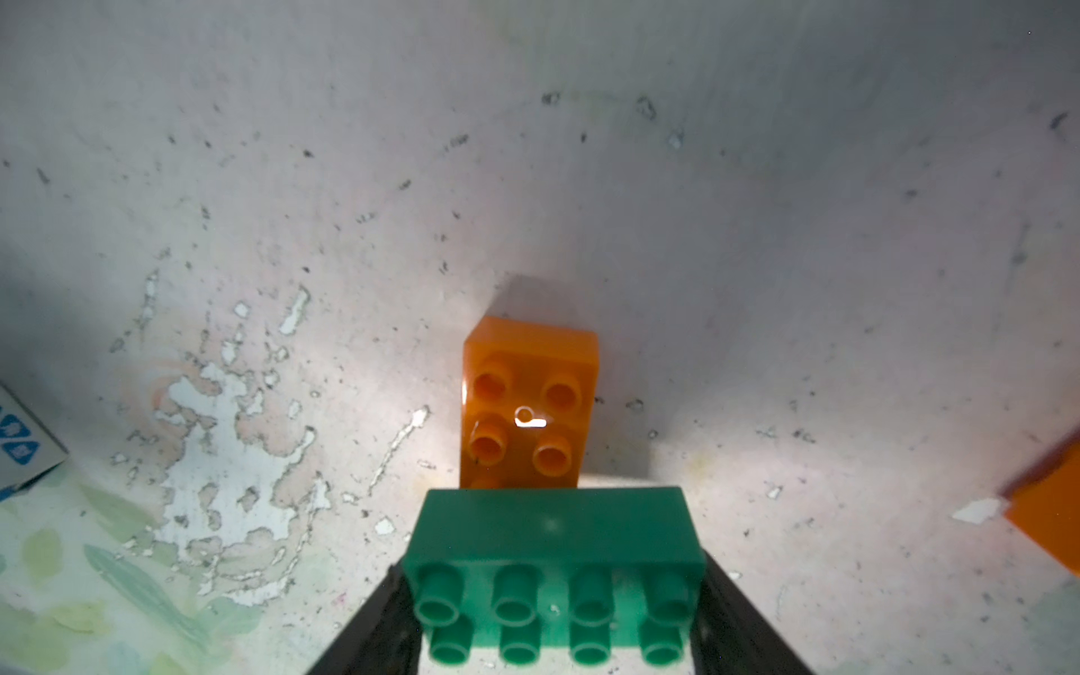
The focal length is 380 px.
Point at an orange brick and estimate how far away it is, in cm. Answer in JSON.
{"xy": [530, 369], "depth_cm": 8.5}
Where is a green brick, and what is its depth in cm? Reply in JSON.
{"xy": [534, 570], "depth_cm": 7.5}
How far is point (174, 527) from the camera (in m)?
0.151
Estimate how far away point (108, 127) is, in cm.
9.8
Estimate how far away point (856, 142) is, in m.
0.085
